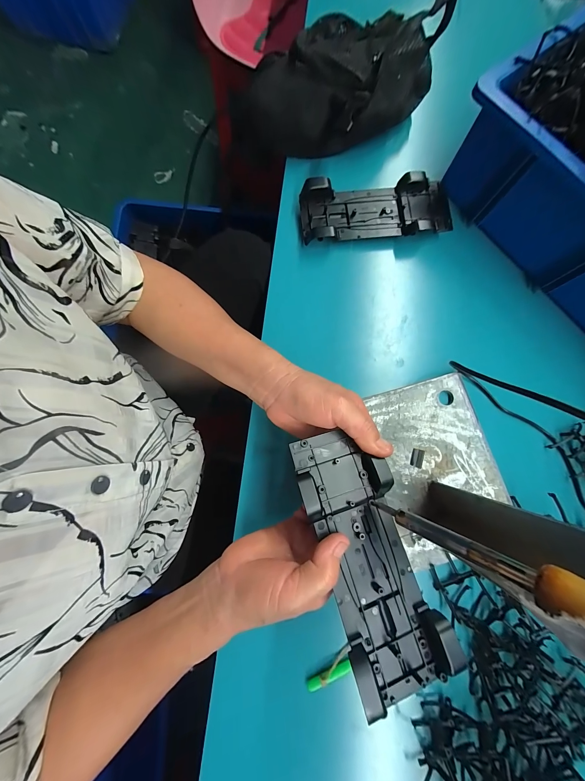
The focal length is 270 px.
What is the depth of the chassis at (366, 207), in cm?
35.3
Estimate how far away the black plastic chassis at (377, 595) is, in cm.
21.2
